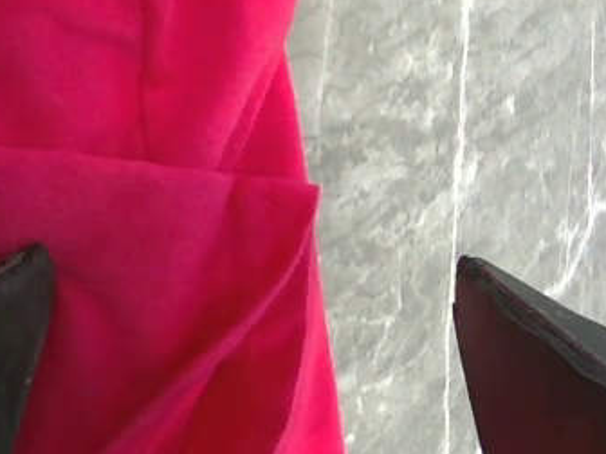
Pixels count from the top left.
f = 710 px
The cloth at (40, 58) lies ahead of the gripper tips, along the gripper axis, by 3.1 cm.
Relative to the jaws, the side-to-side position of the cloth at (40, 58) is 4.3 cm left.
